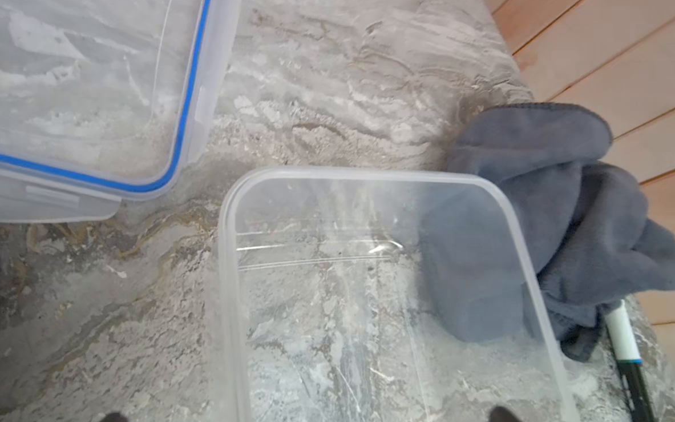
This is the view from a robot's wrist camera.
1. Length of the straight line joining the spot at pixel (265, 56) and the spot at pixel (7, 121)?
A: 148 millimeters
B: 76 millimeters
A
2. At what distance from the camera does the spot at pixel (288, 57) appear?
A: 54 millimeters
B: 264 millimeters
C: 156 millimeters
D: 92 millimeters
B
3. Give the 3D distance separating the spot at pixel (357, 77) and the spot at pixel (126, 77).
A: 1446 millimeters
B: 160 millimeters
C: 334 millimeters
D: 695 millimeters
B
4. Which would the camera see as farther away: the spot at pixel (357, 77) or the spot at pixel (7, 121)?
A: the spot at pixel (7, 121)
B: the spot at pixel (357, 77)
B
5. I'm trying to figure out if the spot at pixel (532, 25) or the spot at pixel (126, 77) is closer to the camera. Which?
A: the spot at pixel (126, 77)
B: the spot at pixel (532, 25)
A
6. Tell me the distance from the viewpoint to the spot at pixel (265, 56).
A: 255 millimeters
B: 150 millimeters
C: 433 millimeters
A
